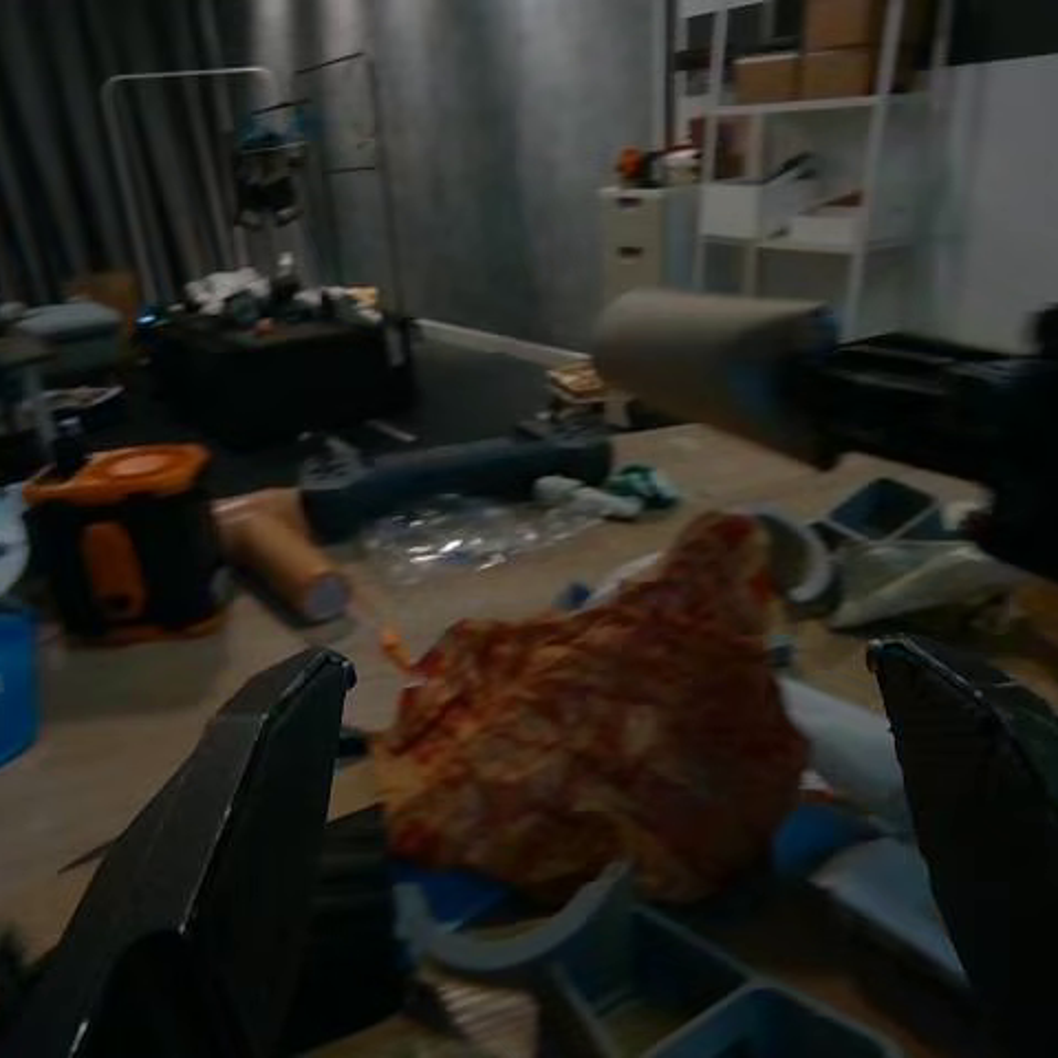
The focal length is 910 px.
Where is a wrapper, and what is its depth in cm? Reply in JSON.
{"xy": [605, 739], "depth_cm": 29.1}
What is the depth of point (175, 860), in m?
0.068
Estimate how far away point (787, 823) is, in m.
0.291
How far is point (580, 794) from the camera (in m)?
0.287
